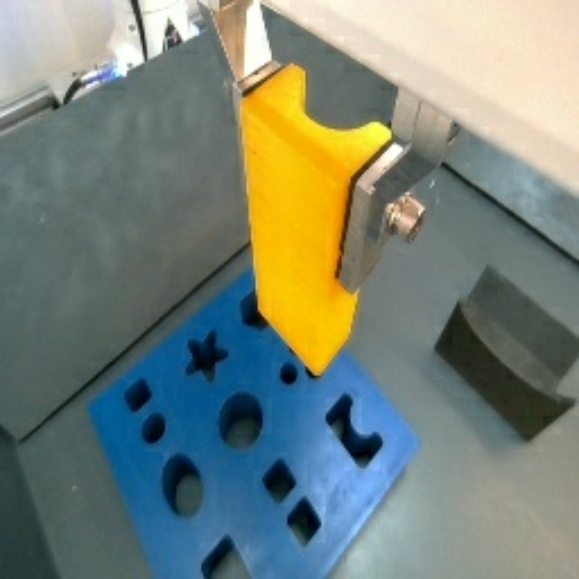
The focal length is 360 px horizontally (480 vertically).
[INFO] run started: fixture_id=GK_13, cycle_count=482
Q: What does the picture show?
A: A robot gripper holds a yellow notched block above a blue board with variously shaped holes, with a dark curved block lying on the grey surface nearby.
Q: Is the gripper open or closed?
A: Partly open, closed around an object
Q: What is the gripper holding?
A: A yellow block with a curved notch
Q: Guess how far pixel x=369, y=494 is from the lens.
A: About 0.308 meters from the camera.
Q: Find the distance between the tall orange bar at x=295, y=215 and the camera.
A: The camera is 0.129 meters from the tall orange bar at x=295, y=215.
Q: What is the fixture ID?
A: GK_13
